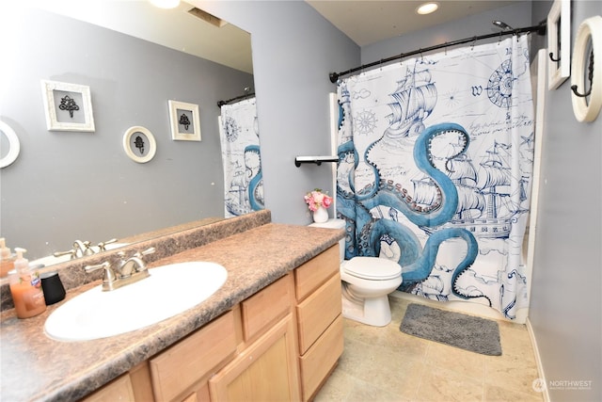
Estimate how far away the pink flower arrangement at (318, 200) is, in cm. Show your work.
Endpoints: (304, 199), (333, 199)
Actual size ≈ 22.3 cm
Size in pixels = 333 − 304 = 29 px
Focal length ≈ 270 px
Depth = focal length × actual size ÷ size in pixels = 270 × 22.3 ÷ 29 = 207.6 cm
